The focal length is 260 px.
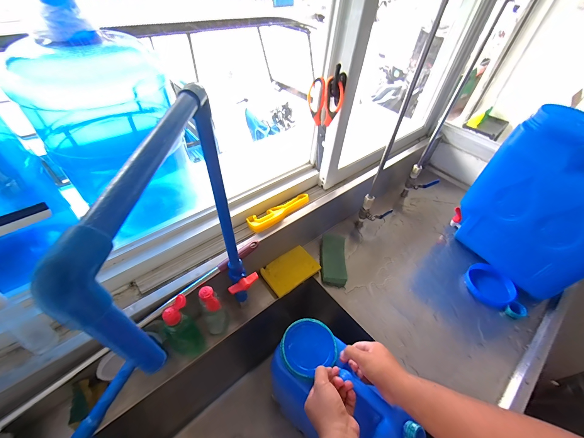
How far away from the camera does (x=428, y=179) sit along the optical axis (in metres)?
1.146

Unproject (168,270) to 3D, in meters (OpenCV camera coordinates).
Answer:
(-0.277, 0.116, 0.582)

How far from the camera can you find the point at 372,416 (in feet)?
1.617

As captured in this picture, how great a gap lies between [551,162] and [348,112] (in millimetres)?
457

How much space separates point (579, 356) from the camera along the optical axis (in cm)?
105.4

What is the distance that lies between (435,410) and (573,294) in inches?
35.20

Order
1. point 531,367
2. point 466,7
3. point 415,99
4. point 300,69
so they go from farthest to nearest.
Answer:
point 300,69 > point 415,99 > point 466,7 > point 531,367

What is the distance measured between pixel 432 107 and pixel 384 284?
746 mm

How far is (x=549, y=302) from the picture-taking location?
687 mm

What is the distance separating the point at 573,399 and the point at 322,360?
1.323 meters

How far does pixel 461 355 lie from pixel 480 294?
18.5cm

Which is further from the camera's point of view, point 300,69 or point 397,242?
point 300,69

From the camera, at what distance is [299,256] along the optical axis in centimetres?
74.6

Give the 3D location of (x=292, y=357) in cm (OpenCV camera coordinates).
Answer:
(0.2, 29.1, 54.5)

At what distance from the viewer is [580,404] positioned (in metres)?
1.074

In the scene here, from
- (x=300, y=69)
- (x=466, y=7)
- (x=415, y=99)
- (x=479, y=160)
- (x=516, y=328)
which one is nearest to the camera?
(x=516, y=328)

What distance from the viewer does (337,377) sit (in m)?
0.511

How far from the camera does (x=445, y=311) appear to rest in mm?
693

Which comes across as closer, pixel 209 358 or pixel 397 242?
pixel 397 242

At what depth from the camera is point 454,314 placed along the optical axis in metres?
0.686

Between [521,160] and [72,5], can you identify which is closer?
[72,5]

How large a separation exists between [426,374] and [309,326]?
279mm

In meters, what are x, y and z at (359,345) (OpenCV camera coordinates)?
(0.144, 0.271, 0.555)
